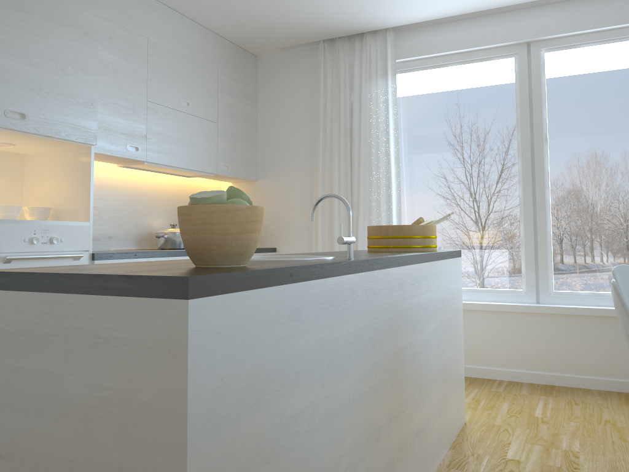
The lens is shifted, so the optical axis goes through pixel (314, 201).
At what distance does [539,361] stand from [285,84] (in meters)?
3.03

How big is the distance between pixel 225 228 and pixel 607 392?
3.40m

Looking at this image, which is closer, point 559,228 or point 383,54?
point 559,228

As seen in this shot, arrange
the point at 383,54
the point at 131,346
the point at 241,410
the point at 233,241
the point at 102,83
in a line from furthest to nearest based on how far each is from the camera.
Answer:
the point at 383,54 → the point at 102,83 → the point at 233,241 → the point at 241,410 → the point at 131,346

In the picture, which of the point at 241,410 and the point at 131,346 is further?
the point at 241,410

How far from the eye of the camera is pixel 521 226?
13.1ft

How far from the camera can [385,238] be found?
2.84 m

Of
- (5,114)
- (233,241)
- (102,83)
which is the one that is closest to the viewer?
(233,241)

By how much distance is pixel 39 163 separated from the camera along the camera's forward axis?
321cm

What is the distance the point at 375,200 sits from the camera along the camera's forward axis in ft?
14.2

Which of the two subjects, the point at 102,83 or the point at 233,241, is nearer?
the point at 233,241

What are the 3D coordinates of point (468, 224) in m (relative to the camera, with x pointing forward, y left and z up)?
(4.17, -1.18, -0.18)

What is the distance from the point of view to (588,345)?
3684 mm

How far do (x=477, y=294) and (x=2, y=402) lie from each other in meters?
3.51

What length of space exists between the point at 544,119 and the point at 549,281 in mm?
1174

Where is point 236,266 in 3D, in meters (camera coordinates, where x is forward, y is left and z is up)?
(1.26, 0.18, -0.15)

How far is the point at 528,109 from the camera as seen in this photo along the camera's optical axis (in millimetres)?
4000

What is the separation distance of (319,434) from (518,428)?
198 cm

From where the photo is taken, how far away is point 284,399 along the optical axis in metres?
1.21

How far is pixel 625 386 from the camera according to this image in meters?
3.57

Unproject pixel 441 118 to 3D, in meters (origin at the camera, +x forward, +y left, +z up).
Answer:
(4.31, -1.01, 0.66)

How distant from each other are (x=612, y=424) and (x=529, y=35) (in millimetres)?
2633

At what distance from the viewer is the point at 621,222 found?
12.2 feet
